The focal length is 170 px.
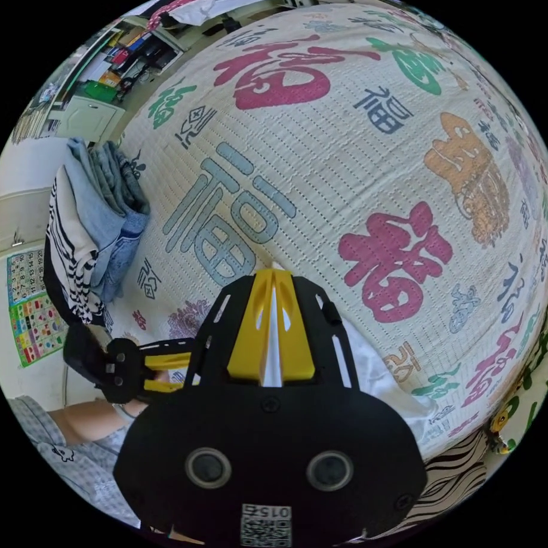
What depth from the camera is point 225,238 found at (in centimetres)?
17.6

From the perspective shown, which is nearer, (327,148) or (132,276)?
(327,148)

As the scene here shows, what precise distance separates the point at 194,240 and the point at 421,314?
27.3 cm

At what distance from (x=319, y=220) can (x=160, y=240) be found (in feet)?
0.68

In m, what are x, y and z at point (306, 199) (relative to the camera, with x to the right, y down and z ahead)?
(0.030, -0.070, 0.147)

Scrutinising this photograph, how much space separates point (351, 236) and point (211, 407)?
15.8 cm

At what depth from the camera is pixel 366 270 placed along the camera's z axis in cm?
14.7

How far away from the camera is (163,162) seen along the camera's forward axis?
175 mm

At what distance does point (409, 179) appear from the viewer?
4.55 inches

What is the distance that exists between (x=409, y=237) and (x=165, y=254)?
290 millimetres

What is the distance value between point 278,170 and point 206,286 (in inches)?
6.02

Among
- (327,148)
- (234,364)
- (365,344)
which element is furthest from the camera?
(365,344)

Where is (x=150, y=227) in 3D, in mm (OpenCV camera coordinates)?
(-180, -68, 202)

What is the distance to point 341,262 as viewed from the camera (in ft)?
0.50

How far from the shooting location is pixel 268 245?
0.546 feet

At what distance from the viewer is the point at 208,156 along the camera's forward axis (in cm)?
15.9

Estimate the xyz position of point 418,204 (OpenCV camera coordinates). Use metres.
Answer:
(0.141, -0.068, 0.119)

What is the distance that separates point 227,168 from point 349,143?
5.01 inches

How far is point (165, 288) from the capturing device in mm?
217

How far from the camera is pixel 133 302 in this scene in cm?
25.5

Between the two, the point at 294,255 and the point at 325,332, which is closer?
the point at 325,332

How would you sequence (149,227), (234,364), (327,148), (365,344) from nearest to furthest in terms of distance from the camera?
(234,364) < (327,148) < (365,344) < (149,227)

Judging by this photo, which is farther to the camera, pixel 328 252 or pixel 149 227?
pixel 149 227
